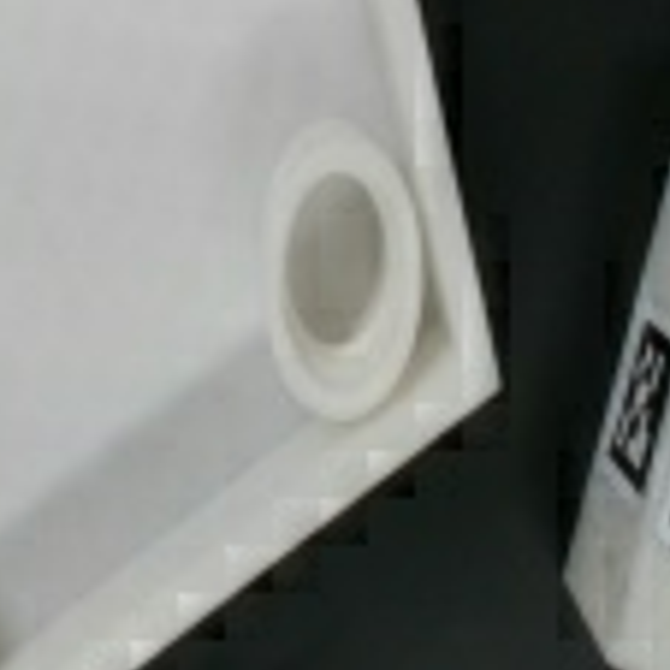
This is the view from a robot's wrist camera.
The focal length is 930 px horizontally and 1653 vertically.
Input: From where this photo was taken, how far away is pixel <518, 453>?
Output: 227 mm.
Input: pixel <174, 477> further from lens than pixel <281, 228>
True or false?
Output: True.
Input: What depth would a depth sensor at the camera report for pixel <584, 435>?
Output: 228 mm.
Input: What's the camera depth reading for pixel <566, 595>?
Output: 233 mm.
Input: what depth is pixel <269, 536> at
Output: 193 mm.
